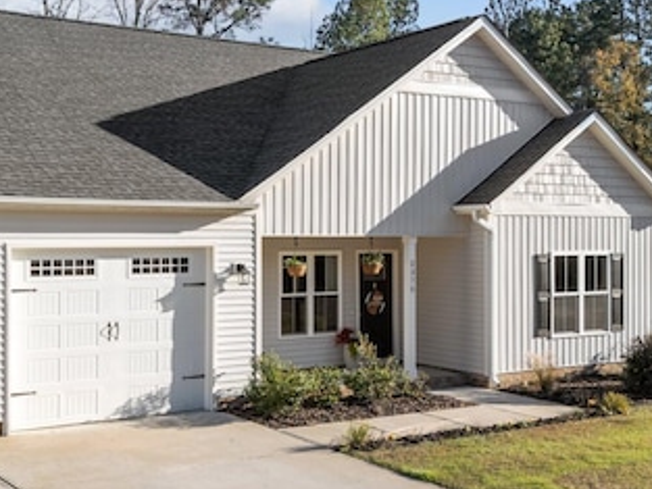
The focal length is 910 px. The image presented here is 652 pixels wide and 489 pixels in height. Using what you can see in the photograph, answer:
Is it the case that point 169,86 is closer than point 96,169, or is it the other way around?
point 96,169

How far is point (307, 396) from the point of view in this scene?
12.0 meters

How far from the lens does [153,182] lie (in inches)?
465

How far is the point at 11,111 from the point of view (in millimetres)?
12291

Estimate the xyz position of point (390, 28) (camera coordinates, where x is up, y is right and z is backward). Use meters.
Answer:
(10.16, 2.99, -42.84)

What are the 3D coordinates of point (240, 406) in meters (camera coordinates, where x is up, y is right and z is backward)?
(-2.17, -1.15, -12.11)

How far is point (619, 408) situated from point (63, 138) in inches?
326

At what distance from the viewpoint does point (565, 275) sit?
50.0ft

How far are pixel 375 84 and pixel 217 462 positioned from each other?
6882 millimetres

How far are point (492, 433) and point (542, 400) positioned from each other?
2643 mm

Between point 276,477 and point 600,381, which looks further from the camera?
point 600,381

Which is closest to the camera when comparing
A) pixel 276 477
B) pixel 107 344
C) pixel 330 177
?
pixel 276 477

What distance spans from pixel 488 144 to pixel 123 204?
655 centimetres

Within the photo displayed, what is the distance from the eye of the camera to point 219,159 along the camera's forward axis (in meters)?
13.4

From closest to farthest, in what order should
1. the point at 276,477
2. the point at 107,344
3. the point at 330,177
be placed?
the point at 276,477, the point at 107,344, the point at 330,177

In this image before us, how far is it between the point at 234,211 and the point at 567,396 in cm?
560

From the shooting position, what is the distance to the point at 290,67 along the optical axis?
681 inches

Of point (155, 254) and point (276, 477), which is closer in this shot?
point (276, 477)

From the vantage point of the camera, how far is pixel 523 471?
30.0ft

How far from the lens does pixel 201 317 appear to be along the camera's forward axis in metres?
12.1

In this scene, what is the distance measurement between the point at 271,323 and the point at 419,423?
3.83 m

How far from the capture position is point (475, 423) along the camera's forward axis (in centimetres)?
1151

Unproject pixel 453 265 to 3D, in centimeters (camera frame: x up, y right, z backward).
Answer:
(-34, 206, -1500)
